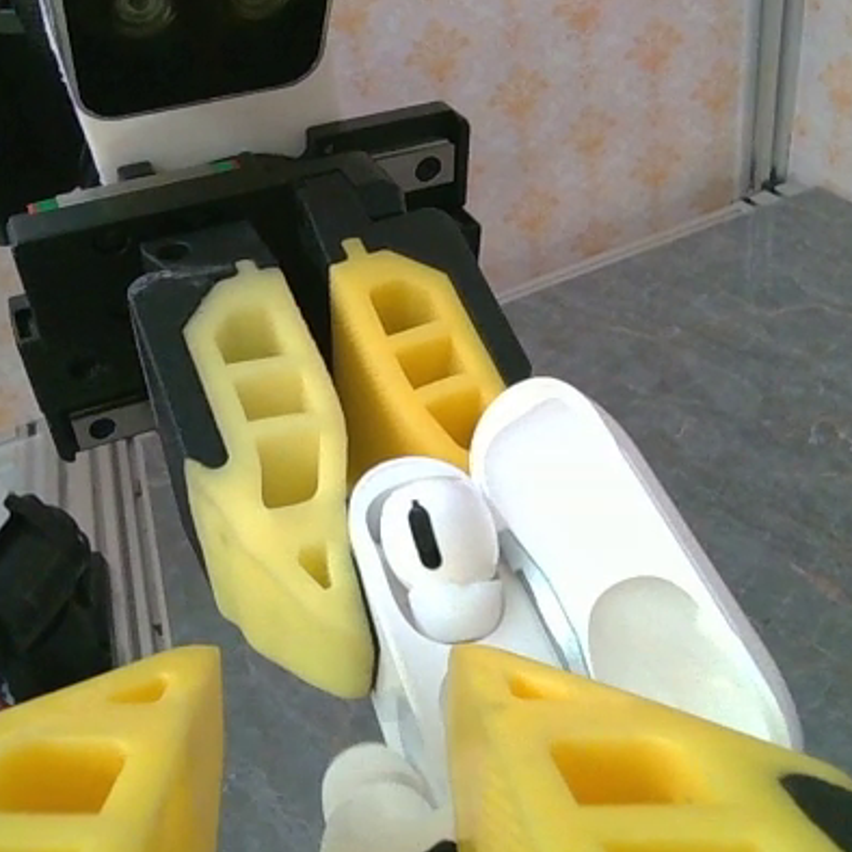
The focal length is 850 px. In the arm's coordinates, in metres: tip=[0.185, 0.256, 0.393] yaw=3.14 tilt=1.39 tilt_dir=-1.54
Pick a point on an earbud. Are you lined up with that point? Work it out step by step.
Earbud: pixel (440, 539)
Going straight down, the gripper lands: below the picture
Gap right in the picture ~ 0.013 m
Gap up in the picture ~ 0.020 m
Picture right, in the arm's axes = (cos(yaw), sin(yaw)) = (cos(3.14), sin(3.14)) = (-1.000, 0.002)
Picture up, in the arm's axes = (-sin(yaw), cos(yaw)) = (-0.002, -1.000)
Move = gap right * picture right + gap up * picture up = 0.013 * (-1.000, 0.002) + 0.020 * (-0.002, -1.000) = (-0.013, -0.020) m
New position = tip + move = (0.185, 0.256) + (-0.013, -0.020) = (0.172, 0.236) m
Length of the move = sqrt((-0.013)**2 + (-0.020)**2) = 0.024 m
Lined up (within 0.02 m)? 0.024 >= 0.02, so no
